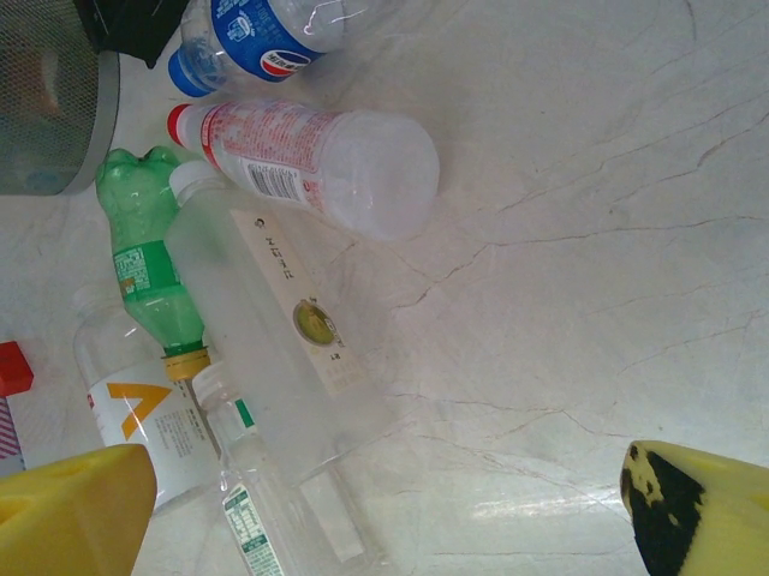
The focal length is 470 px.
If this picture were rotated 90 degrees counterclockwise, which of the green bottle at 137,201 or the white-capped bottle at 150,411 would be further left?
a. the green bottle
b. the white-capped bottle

a

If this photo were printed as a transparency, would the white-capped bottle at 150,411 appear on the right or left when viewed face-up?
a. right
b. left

b

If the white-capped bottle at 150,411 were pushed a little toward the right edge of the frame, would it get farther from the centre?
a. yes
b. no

b

